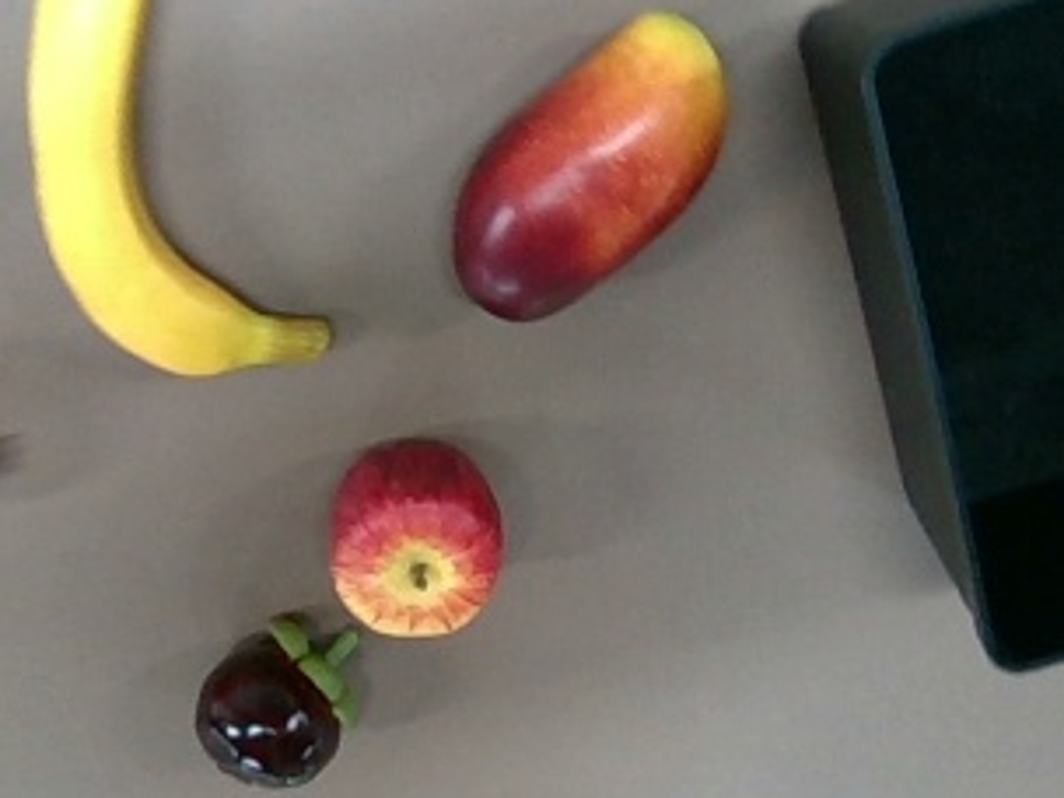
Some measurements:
please estimate depth for the banana
In inches, please. No need to be exact.
19
is the red apple seen at x=411, y=516 thinner than 2 inches across
No.
What is the distance between the red apple seen at x=411, y=516 and the banana seen at x=131, y=281, measured point to point, in inches? No need to be exact.
5
If I'm looking through this camera, how far away is the red apple seen at x=411, y=516, in inches? No need to be exact.
20
